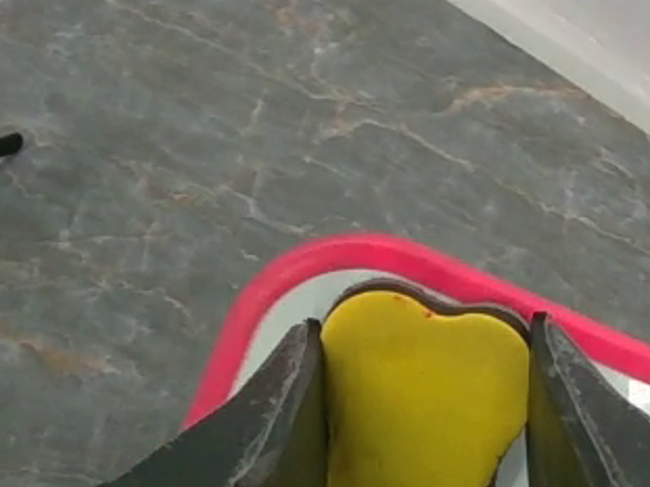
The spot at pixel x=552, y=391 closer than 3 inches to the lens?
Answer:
No.
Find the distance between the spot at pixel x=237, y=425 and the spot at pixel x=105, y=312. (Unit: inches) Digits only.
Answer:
11.5
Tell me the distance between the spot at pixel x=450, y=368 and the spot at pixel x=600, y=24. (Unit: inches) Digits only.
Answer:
15.0
